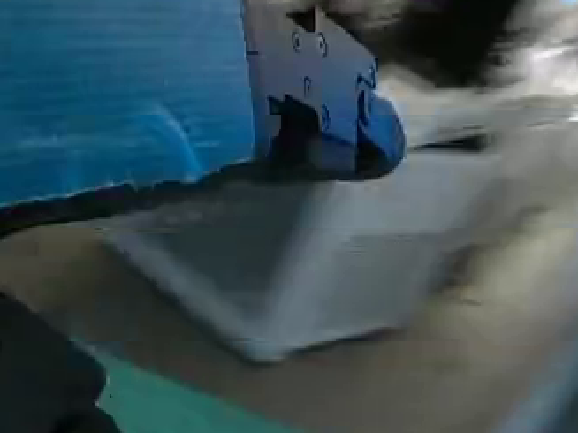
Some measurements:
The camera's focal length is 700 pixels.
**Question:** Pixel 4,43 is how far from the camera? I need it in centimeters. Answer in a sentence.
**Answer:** The camera is separated from pixel 4,43 by 5.5 centimeters.

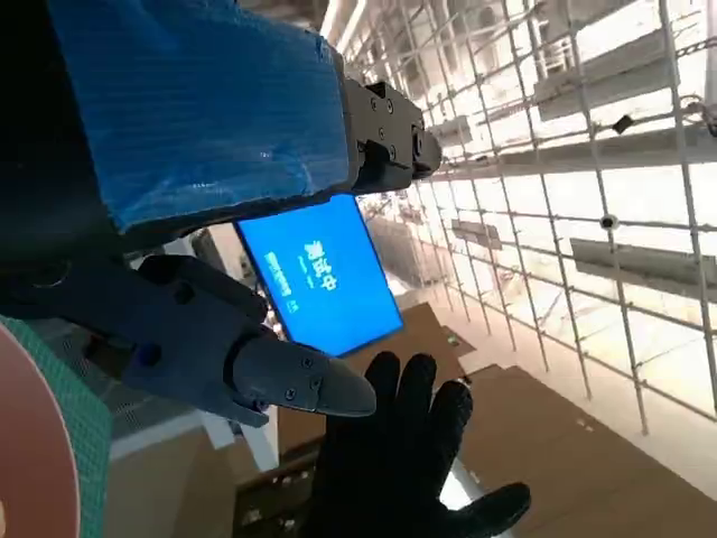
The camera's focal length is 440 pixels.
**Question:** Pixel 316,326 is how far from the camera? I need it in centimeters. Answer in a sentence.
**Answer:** The camera is separated from pixel 316,326 by 125.0 centimeters.

